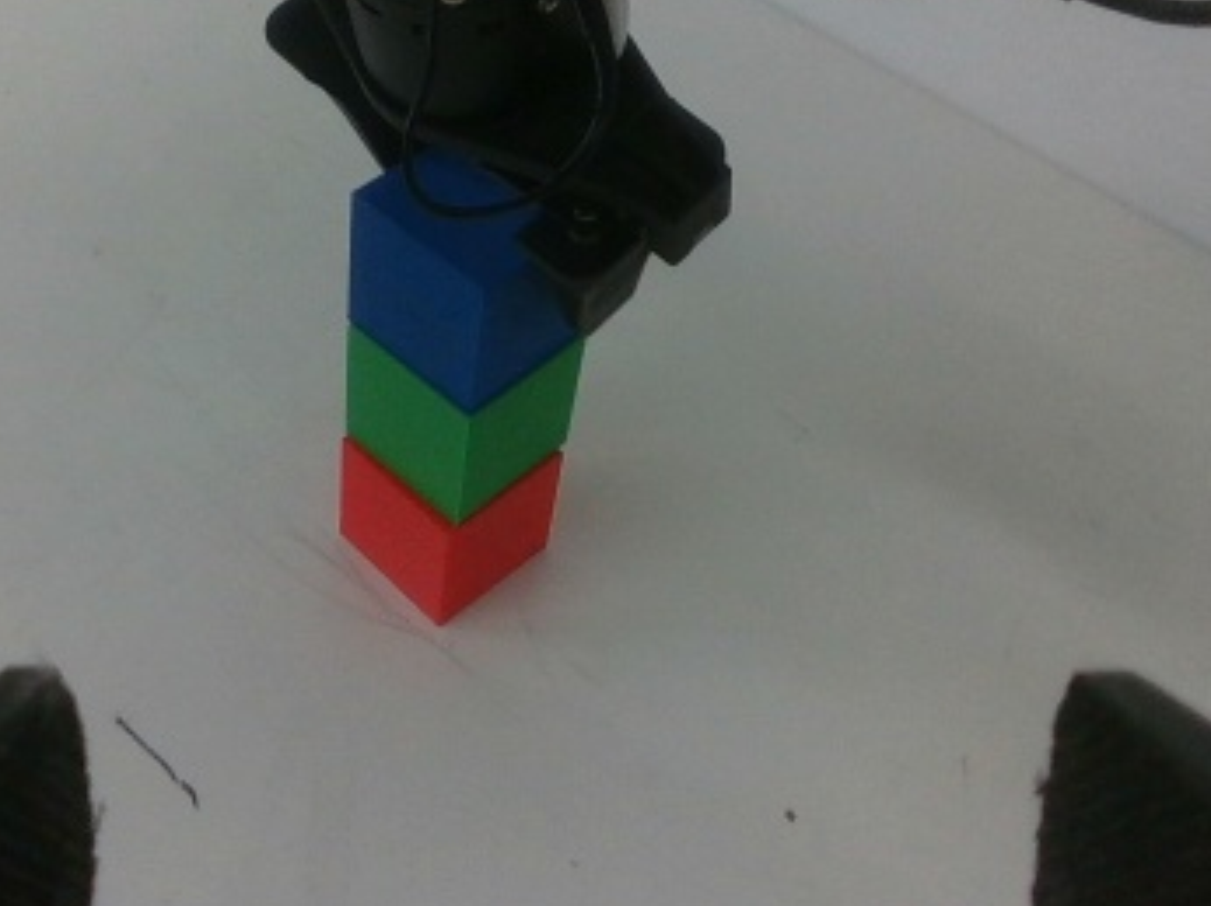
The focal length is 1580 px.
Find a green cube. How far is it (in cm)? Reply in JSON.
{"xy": [456, 453], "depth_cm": 45.2}
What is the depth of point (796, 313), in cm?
61.9
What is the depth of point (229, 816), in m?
0.454
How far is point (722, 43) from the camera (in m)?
0.738
